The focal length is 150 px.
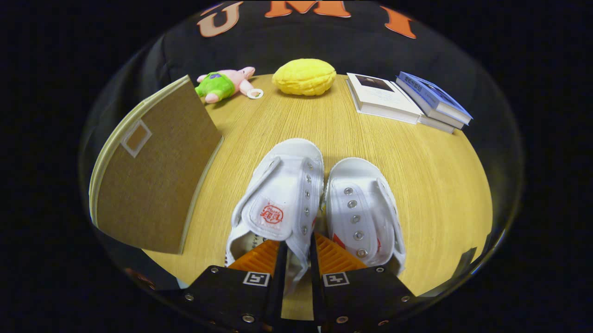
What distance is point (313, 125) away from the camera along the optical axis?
0.943ft

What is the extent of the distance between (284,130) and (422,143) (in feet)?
1.007

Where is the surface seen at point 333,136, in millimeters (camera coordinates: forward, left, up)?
(266, -60, 75)

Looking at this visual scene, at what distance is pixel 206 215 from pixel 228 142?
0.169 meters

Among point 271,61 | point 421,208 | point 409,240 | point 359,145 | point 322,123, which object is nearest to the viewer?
point 409,240

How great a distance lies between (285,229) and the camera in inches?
4.21

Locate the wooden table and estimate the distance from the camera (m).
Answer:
(431,185), 0.194 m

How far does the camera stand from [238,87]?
0.366 m

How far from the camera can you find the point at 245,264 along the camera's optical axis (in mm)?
78

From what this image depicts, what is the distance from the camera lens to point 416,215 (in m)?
0.170

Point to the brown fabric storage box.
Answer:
(153,180)

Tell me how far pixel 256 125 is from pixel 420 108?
0.436m

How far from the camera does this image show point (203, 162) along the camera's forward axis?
0.736 ft

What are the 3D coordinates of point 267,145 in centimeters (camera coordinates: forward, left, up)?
(26.3, 6.0, 5.5)

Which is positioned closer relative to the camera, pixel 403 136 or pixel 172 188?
pixel 172 188

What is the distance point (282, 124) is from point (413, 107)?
0.345 meters

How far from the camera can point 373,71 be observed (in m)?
0.489

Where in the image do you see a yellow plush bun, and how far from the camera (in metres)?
[304,76], 0.280 metres

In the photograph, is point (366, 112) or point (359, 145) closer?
point (359, 145)

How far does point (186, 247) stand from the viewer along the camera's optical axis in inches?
6.33
